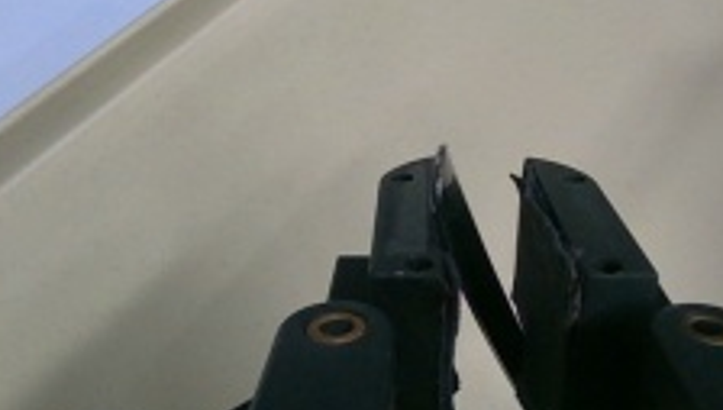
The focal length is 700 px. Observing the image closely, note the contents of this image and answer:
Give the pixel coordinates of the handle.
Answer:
[476,279]

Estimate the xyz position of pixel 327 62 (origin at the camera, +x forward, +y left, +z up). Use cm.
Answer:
(21.0, 1.0, 4.2)

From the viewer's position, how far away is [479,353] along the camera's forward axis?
184mm

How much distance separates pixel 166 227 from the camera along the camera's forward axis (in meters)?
0.18

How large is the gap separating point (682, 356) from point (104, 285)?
138 mm

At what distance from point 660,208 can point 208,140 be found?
14.0 cm

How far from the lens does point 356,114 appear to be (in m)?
0.20

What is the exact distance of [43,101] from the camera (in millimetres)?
173

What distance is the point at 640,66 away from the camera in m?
0.24

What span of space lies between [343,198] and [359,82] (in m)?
0.04

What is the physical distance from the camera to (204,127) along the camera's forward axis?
19.2 cm

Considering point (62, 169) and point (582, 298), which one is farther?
point (62, 169)

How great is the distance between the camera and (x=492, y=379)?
0.18m

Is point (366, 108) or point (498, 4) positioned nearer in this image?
point (366, 108)

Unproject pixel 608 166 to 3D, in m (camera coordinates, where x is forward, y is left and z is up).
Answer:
(0.220, -0.079, 0.012)

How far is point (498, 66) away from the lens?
226 millimetres

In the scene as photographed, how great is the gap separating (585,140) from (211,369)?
0.441ft

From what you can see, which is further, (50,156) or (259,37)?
(259,37)
